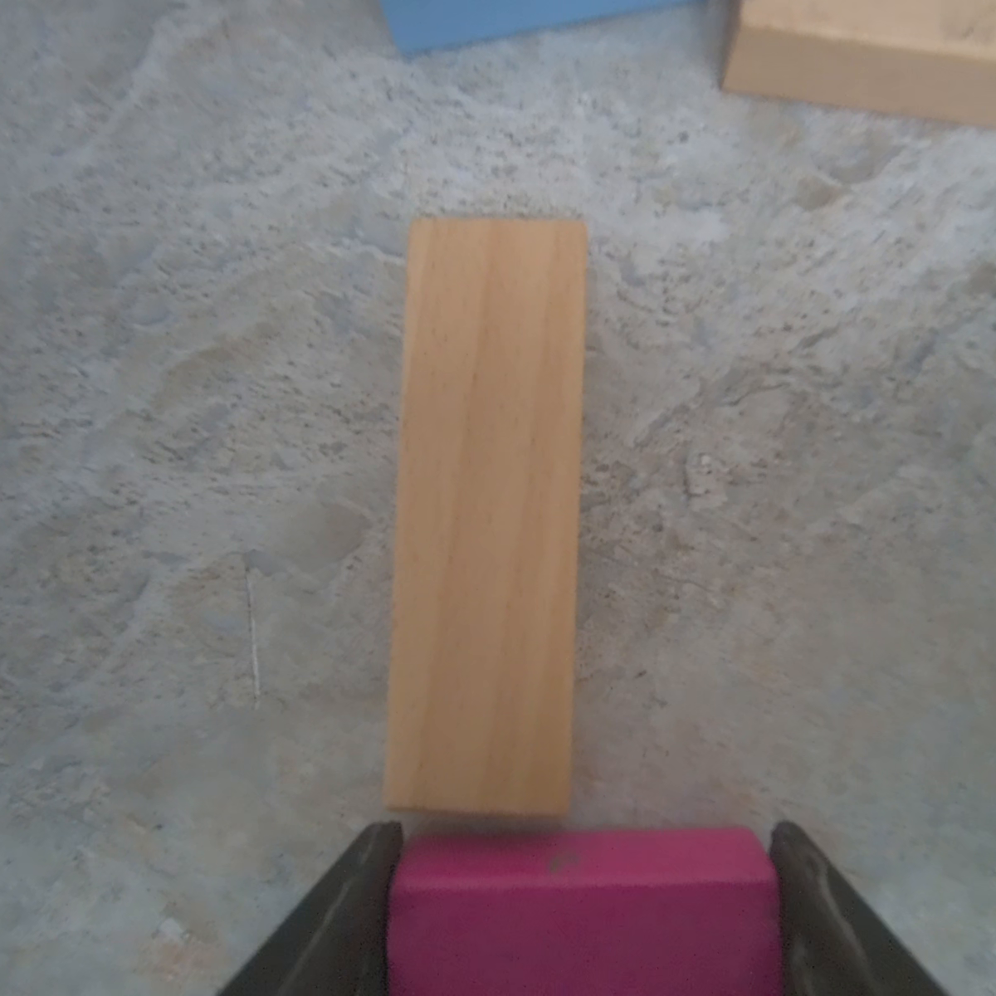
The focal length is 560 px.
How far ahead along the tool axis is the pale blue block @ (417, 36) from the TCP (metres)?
Approx. 0.069 m.
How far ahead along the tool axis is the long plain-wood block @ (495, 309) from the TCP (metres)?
Approx. 0.033 m.
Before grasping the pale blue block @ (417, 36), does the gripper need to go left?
Yes.
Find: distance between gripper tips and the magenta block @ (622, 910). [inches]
Approx. 0.6 in.
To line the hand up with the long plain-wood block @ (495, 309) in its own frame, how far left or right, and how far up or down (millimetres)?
14 mm left, 77 mm up.
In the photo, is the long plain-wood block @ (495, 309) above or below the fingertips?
Above.
